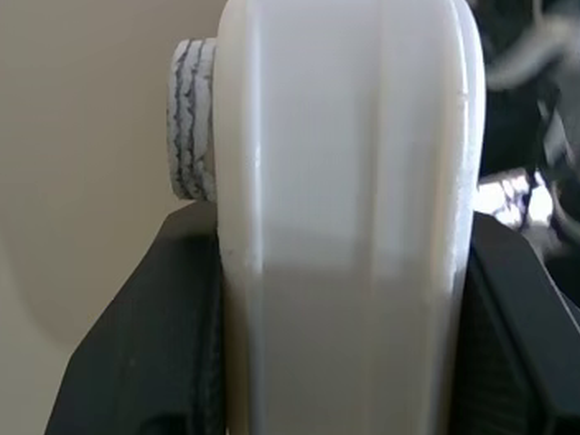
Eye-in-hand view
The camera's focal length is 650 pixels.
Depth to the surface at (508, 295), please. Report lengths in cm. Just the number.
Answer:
6.6
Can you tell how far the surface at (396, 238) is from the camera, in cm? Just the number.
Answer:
6.5
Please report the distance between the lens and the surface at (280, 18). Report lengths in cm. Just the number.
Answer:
6.3
